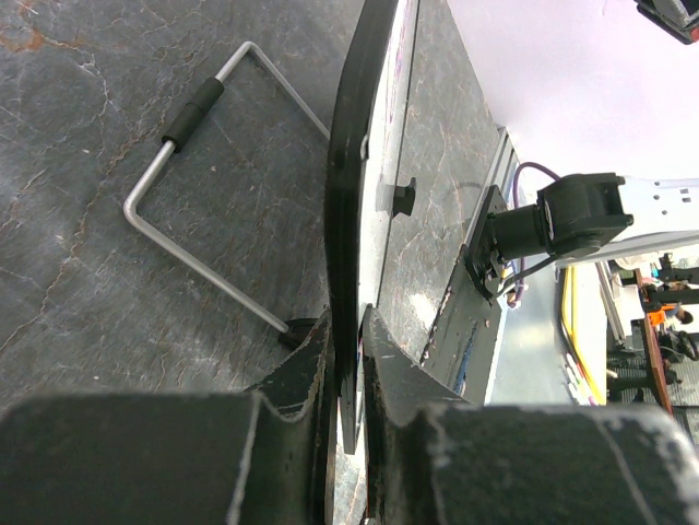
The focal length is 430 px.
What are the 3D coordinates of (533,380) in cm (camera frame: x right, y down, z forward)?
(24.8, 16.3, 59.6)

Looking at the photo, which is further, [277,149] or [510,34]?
[510,34]

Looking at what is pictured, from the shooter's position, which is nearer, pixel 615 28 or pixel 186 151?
pixel 186 151

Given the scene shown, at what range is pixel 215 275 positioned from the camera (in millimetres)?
213

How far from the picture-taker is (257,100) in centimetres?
26.3

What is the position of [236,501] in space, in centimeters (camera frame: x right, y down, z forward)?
(-0.9, 1.7, 3.1)

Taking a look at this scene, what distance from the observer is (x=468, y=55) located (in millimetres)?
698

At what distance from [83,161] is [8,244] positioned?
4.5cm

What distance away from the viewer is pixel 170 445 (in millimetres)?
31

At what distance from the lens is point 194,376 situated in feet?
0.636

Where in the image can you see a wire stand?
[156, 167]

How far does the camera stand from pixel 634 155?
0.712m

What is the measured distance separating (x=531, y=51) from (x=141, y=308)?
2.298ft

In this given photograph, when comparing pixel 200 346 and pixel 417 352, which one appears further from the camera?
pixel 417 352

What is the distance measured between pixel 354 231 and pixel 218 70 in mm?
206

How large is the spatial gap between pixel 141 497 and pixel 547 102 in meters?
0.801

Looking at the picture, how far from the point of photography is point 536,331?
0.662m

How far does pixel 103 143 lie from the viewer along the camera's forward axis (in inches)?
7.14
